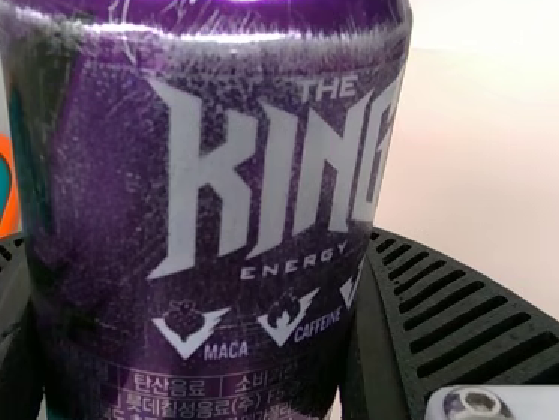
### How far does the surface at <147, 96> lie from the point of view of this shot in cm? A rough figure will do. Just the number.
6

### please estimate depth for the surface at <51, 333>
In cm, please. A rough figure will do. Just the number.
9

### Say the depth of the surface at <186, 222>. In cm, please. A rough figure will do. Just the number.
7

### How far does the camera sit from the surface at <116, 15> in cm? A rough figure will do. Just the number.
6

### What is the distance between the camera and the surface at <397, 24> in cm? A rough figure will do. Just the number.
7

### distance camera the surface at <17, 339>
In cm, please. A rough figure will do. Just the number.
9

